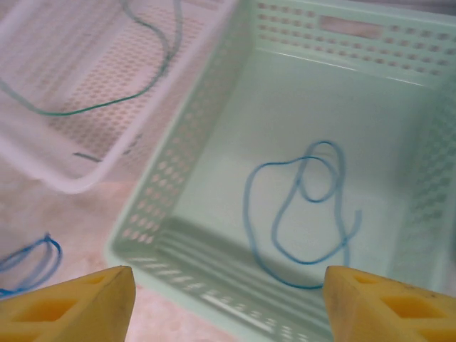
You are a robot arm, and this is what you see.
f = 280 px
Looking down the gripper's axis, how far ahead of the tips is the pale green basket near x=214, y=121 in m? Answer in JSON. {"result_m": 0.277}
